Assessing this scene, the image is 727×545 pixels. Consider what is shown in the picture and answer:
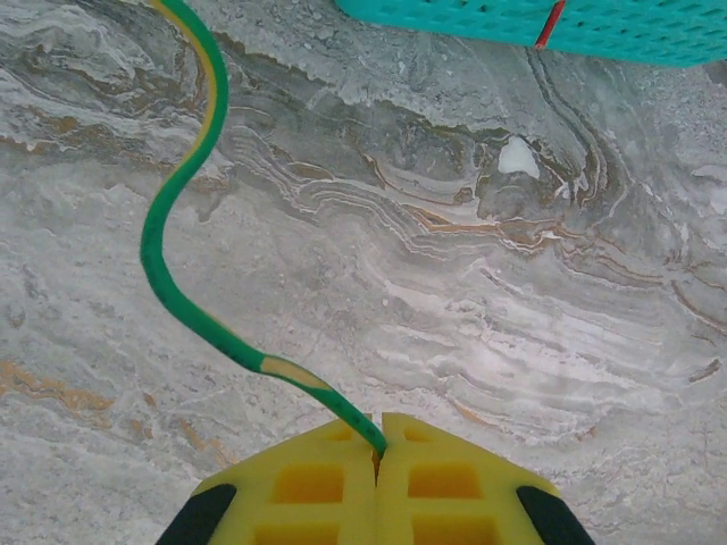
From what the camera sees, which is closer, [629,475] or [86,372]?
[86,372]

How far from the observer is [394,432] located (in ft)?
0.267

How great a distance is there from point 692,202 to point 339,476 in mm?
246

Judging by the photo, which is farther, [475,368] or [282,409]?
[475,368]

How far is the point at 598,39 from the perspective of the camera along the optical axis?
0.607 feet

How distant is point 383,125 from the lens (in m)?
0.178

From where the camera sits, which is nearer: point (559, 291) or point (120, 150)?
point (120, 150)

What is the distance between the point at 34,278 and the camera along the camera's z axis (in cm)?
13.8

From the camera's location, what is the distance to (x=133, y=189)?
14.8 cm

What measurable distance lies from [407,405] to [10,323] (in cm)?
13.5

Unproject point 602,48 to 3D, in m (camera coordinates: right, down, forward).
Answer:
(0.104, -0.101, 0.197)

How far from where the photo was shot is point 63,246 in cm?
14.0

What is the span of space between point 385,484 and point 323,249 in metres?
0.112

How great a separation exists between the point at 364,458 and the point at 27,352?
12.2 centimetres

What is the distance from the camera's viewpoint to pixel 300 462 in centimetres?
7.1

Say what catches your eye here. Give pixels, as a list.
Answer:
- green-and-yellow cable (148, 244)

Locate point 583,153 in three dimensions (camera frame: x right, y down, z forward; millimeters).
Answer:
(101, -56, 209)

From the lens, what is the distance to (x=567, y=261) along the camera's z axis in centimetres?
20.2
